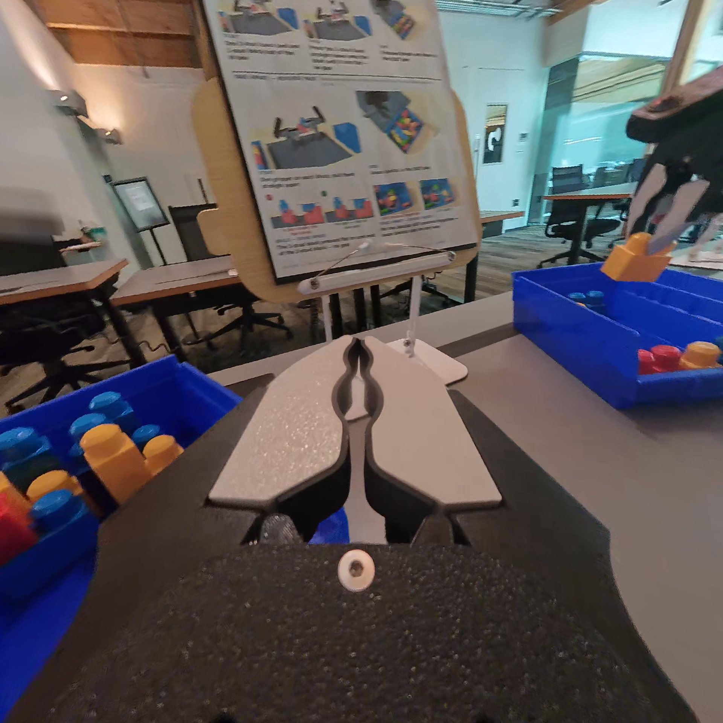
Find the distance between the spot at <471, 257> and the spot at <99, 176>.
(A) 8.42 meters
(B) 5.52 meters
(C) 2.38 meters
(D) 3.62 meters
(B) 5.52 meters
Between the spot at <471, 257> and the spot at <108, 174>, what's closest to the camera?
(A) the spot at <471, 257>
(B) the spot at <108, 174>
(A) the spot at <471, 257>
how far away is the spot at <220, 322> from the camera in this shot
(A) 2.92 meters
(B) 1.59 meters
(A) 2.92 meters
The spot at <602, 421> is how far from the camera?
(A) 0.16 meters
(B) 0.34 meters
(B) 0.34 meters
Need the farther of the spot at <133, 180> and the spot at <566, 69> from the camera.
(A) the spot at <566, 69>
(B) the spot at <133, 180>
(A) the spot at <566, 69>
